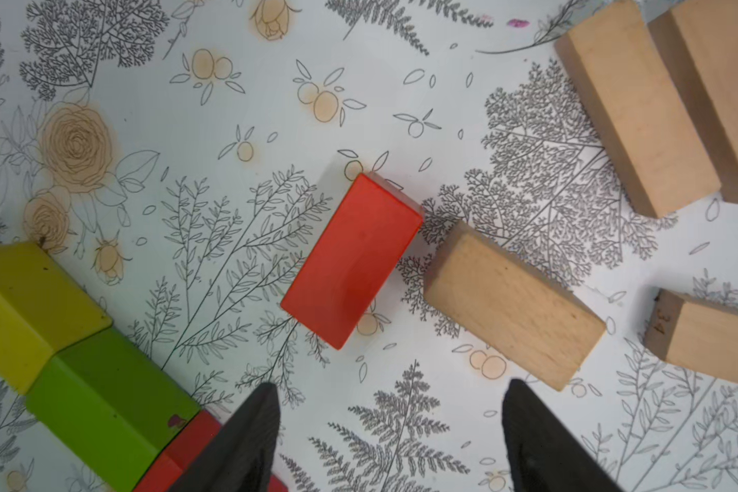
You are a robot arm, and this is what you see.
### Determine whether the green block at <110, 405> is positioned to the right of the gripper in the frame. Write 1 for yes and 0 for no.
0

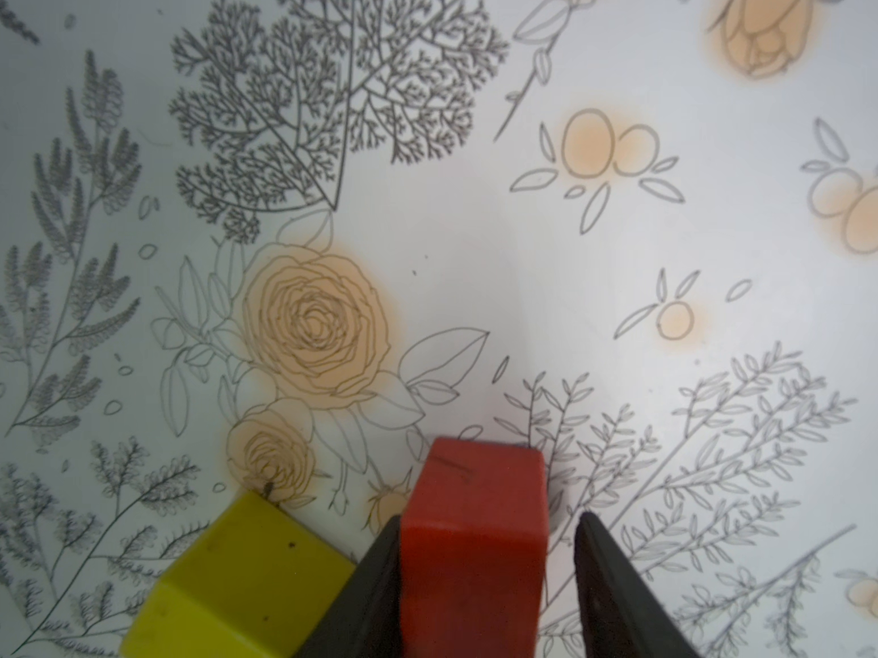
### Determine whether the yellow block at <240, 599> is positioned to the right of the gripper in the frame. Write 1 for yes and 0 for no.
0

